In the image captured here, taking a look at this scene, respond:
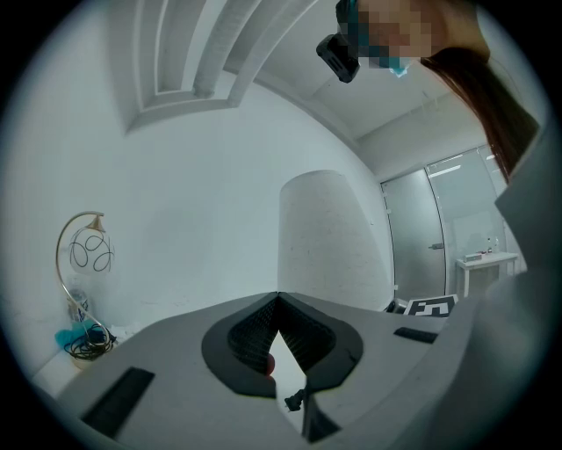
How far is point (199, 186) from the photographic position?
50.9cm

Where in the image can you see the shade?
[328,237]

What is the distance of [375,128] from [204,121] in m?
3.218

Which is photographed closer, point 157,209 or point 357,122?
point 157,209

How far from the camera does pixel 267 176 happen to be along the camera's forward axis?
71.9cm

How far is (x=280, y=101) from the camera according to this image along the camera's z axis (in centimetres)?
98.0

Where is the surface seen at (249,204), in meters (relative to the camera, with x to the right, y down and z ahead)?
(-0.152, -0.099, 0.628)

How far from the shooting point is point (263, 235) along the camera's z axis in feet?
2.090

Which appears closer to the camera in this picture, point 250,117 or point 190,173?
point 190,173

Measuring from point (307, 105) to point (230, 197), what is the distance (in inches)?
76.04

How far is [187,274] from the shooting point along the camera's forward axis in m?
0.426

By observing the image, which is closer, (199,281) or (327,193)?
(327,193)

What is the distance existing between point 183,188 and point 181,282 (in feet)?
1.228

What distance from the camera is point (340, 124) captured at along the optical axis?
2.028 metres

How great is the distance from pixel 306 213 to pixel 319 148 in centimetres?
126.6

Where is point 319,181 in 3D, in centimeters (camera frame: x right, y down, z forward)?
(4.4, -5.0, 14.7)

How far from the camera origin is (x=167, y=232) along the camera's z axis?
1.349 ft

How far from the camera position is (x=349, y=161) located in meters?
1.505
